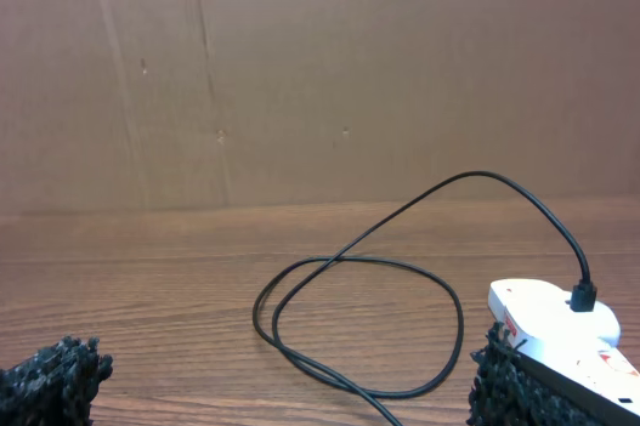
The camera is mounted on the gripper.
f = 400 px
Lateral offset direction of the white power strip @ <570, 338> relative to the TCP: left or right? right
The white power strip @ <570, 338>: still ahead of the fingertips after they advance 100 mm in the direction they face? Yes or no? Yes.
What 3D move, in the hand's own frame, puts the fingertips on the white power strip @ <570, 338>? Right by 192 mm, down by 116 mm, forward by 140 mm.
